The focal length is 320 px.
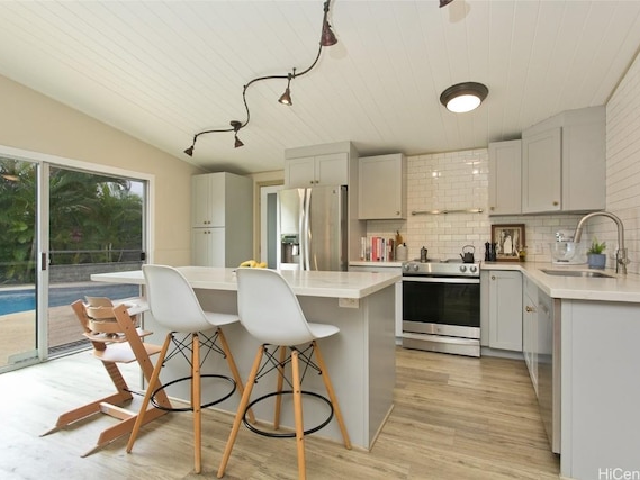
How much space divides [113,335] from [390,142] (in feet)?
10.4

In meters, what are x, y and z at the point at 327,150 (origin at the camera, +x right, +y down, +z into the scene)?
(0.10, -1.07, 3.83)

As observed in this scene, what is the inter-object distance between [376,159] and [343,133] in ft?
1.92

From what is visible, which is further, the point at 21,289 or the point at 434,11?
the point at 21,289

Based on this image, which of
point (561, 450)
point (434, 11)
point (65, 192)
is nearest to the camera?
point (561, 450)

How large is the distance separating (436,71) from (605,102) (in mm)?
1537

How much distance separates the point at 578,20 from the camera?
1.86 metres

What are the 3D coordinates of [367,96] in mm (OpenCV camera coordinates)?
(425, -1276, 2831)

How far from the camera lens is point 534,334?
2163 mm

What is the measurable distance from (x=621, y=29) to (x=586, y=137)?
3.46ft

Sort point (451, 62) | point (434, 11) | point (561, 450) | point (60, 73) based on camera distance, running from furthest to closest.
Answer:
1. point (60, 73)
2. point (451, 62)
3. point (434, 11)
4. point (561, 450)

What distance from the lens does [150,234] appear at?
426 centimetres

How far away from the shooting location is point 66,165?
137 inches

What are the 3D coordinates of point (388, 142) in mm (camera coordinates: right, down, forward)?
(796, -1124, 3660)

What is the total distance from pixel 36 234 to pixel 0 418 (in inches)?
70.3

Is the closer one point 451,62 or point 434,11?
point 434,11

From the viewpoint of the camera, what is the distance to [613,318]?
1380 mm

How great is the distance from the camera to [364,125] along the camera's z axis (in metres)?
3.33

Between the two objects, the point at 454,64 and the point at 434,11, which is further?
the point at 454,64

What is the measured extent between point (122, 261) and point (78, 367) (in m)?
1.33

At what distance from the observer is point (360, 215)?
3965 mm

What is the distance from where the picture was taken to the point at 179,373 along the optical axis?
233 centimetres

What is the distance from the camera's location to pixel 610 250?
2.52m
